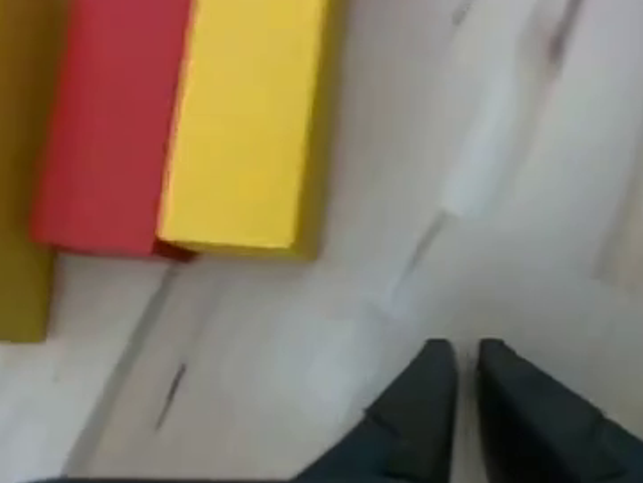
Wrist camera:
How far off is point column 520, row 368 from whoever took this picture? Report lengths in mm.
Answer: About 87 mm.
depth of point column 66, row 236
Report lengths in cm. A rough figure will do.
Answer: About 10 cm.
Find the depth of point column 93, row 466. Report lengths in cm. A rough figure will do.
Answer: About 11 cm.
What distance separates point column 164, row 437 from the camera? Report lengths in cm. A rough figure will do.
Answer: About 11 cm.
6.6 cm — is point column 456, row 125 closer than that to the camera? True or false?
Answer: False.
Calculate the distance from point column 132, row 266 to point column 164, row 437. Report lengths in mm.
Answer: About 32 mm.
